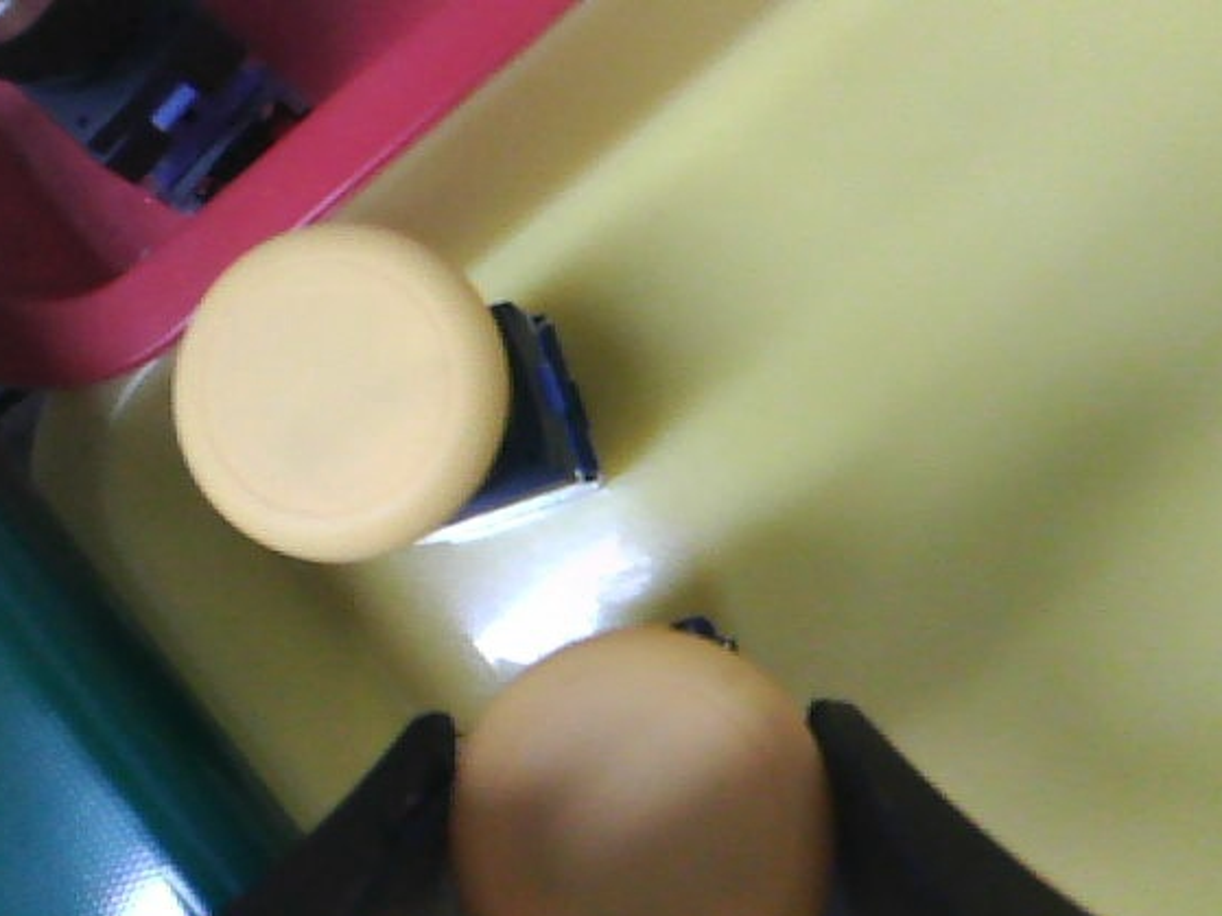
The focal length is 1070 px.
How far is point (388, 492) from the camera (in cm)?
12.0
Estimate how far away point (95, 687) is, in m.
0.136
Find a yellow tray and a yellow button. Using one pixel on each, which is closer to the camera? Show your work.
Yellow tray: pixel (936, 296), depth ≈ 19.1 cm
Yellow button: pixel (339, 383), depth ≈ 12.1 cm
Depths: 12.1 < 19.1
Closer to the camera: yellow button
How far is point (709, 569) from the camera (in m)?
0.193
